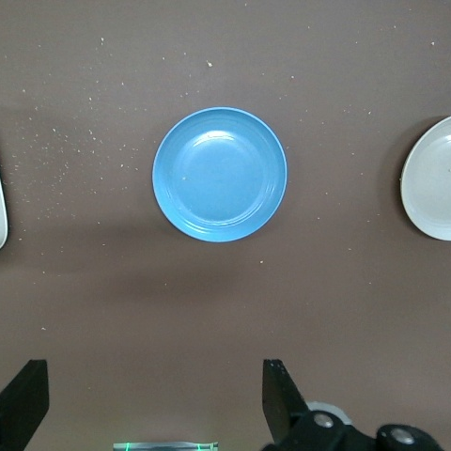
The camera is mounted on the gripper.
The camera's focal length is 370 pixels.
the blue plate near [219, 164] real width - 0.198 meters
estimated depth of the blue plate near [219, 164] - 0.550 meters
